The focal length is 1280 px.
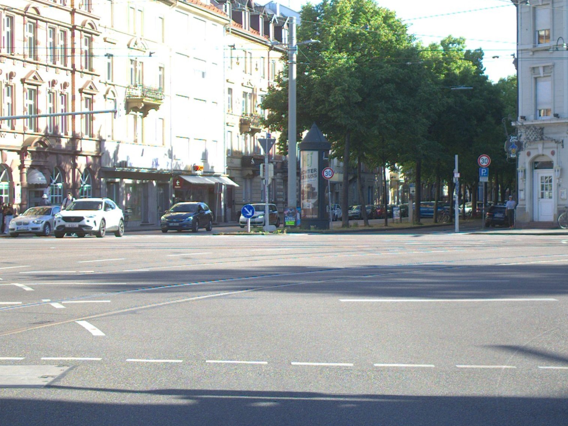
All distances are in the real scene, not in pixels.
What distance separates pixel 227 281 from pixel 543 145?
40773mm

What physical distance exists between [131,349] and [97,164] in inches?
2516

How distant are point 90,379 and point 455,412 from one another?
2.82m

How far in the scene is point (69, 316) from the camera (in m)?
14.8

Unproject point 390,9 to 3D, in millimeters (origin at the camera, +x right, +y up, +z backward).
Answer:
(5799, 10942, -69533)

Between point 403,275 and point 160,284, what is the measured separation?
4504 millimetres

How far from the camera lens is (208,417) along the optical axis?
835 cm

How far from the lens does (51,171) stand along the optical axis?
68708mm

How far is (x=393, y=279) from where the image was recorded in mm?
20693

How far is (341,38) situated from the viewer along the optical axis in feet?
222

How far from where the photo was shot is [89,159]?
73.8 meters

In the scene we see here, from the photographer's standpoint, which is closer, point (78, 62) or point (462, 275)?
point (462, 275)

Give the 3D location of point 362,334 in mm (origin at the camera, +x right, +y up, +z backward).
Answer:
(808, -1252, -13284)

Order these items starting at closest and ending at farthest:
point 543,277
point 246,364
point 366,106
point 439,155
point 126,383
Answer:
point 126,383 < point 246,364 < point 543,277 < point 366,106 < point 439,155

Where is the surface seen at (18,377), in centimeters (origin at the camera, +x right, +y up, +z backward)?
(-203, -125, -981)

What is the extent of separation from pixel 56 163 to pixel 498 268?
49308 mm

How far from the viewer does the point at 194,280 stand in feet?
66.6

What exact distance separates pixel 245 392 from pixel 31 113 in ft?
197

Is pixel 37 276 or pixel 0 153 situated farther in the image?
pixel 0 153

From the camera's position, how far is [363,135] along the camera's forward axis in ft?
241

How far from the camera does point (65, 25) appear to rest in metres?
71.3

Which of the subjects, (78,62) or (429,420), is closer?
(429,420)

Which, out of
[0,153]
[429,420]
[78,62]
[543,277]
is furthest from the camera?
[78,62]
